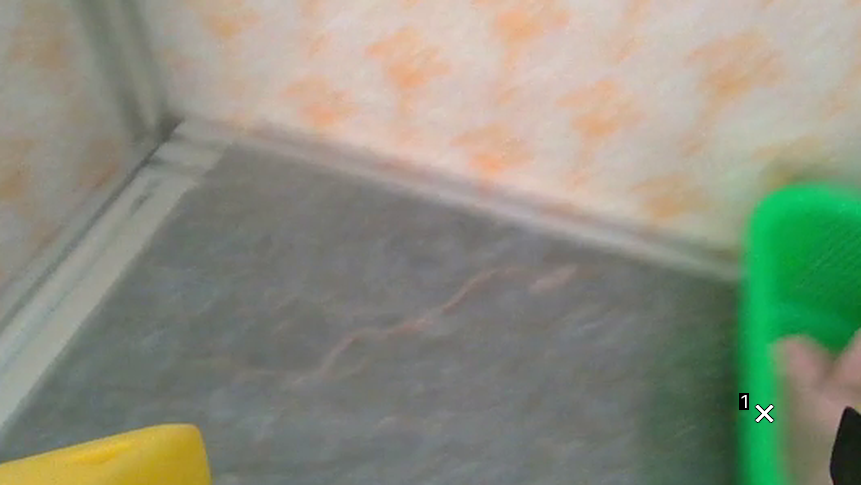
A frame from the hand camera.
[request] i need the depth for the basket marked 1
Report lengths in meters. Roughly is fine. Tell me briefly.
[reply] Maybe 0.32 metres.
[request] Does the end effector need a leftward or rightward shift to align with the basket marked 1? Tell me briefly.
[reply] Pretty sure it's right.
